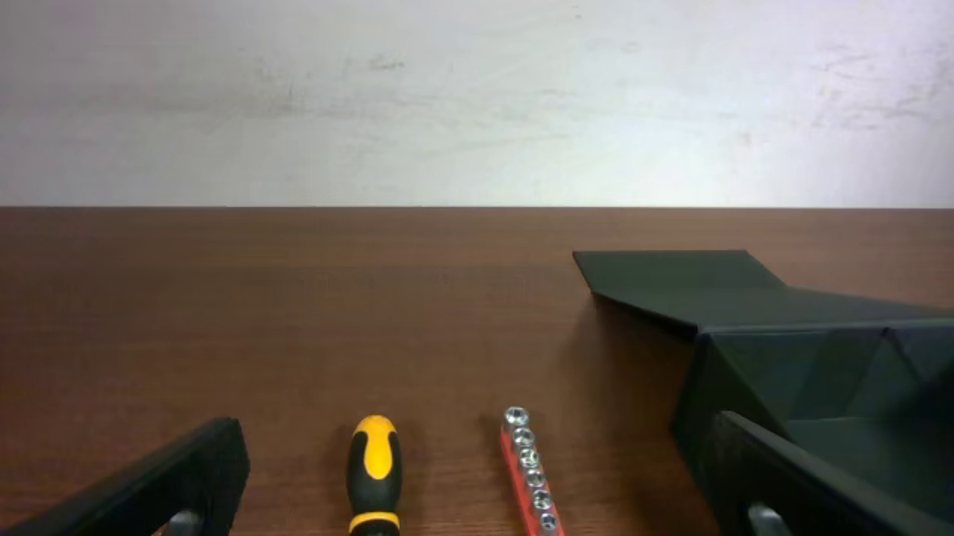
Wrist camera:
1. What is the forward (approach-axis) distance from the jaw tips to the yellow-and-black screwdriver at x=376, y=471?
About 11.1 centimeters.
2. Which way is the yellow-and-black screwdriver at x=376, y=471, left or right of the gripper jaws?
Left.
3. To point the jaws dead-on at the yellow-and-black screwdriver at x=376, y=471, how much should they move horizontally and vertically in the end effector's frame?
Left by 5.4 centimeters; down by 13.6 centimeters.
